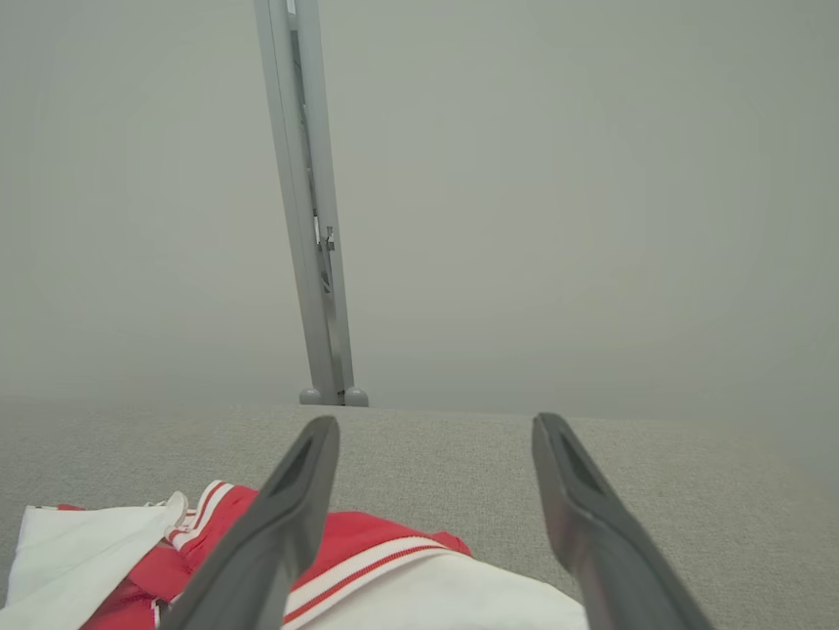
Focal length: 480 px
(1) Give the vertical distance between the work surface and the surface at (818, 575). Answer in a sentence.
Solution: It's 0.0 cm up.
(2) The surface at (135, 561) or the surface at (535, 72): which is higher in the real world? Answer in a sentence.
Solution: It's the surface at (535, 72).
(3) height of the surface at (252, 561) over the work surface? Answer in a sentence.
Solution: It's 18.4 cm up.
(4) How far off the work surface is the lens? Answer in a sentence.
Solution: The camera is at 23.9 cm.
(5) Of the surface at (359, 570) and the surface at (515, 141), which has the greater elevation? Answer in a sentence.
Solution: The surface at (515, 141) is higher.
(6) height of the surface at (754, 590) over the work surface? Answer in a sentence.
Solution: It's 0.0 cm up.
